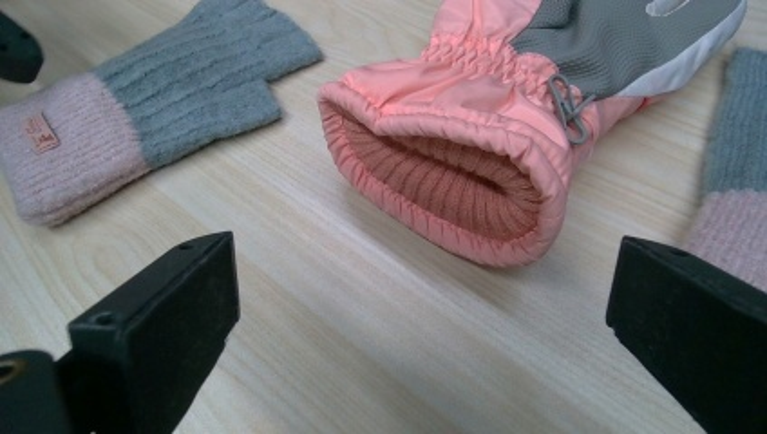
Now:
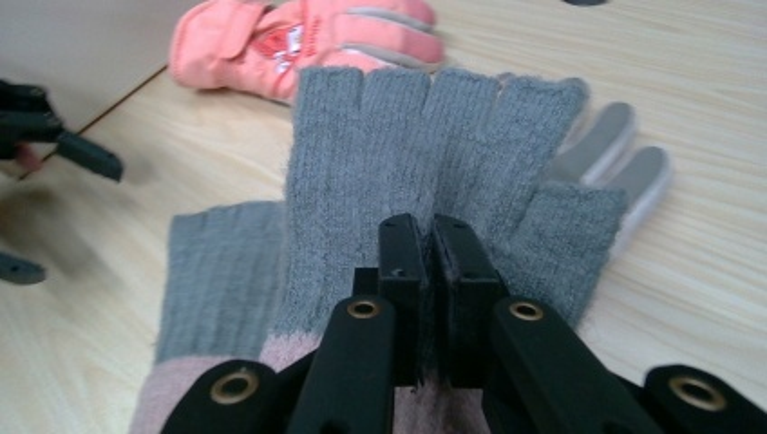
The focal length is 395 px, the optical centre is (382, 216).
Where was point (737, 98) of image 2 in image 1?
out of view
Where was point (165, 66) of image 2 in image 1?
out of view
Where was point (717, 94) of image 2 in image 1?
out of view
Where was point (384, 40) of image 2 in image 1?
out of view
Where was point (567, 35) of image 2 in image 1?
out of view
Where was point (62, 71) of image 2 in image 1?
out of view
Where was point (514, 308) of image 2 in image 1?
on the gripper
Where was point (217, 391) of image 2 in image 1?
on the gripper
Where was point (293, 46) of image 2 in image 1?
out of view
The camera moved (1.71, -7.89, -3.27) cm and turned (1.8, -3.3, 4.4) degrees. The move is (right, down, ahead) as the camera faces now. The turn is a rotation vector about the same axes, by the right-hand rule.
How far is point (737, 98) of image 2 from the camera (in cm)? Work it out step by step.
Match in image 1: out of view, so can't triangulate
Depth by eye ~ 24.8 cm
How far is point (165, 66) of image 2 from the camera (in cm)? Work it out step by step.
Match in image 1: out of view, so can't triangulate
Depth by eye ~ 37.5 cm
